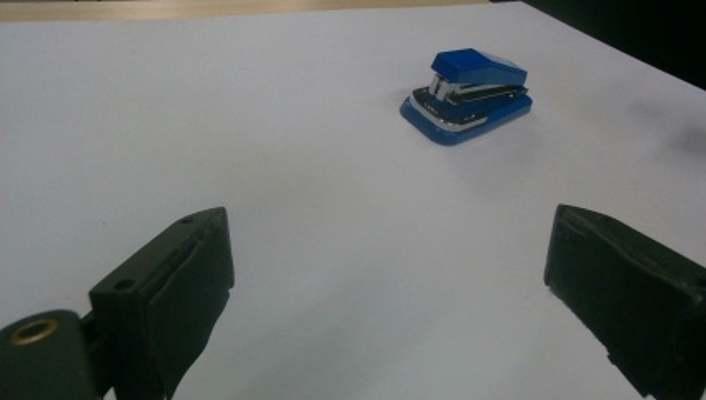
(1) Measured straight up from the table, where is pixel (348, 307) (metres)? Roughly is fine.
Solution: 0.00 meters
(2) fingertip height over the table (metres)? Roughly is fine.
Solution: 0.07 meters
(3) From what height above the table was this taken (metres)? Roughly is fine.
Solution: 0.16 meters
